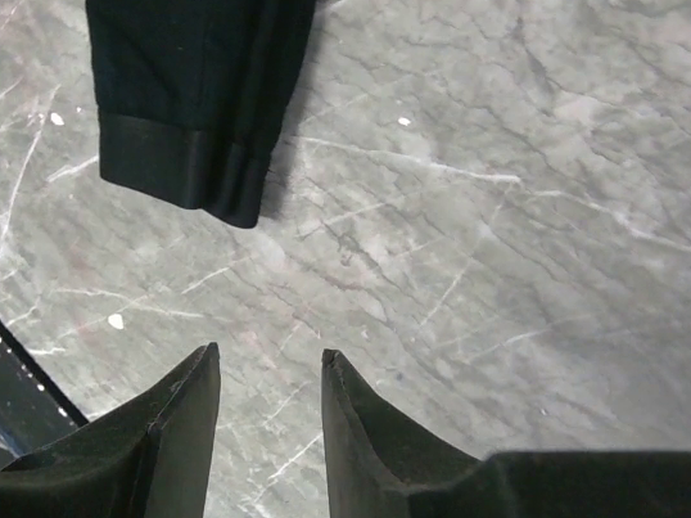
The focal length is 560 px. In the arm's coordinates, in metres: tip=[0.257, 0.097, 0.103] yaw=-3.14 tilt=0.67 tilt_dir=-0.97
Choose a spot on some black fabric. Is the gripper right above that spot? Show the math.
Black fabric: at (197, 44)
Where the gripper would land: (370, 266)
Gap right in the picture ≈ -0.061 m
Gap up in the picture ≈ 0.085 m
Picture right, in the arm's axes = (cos(yaw), sin(yaw)) = (cos(-3.14), sin(-3.14)) = (-1.000, -0.002)
Picture up, in the arm's axes = (-sin(yaw), cos(yaw)) = (0.002, -1.000)
Move = gap right · picture right + gap up · picture up = -0.061 · (-1.000, -0.002) + 0.085 · (0.002, -1.000) = (0.061, -0.085) m
Target = tip + move = (0.257, 0.097) + (0.061, -0.085) = (0.318, 0.012) m
Length of the move = √(0.061² + (-0.085)²) = 0.105 m
Lined up (within 0.02 m)? 0.105 ≥ 0.02, so no
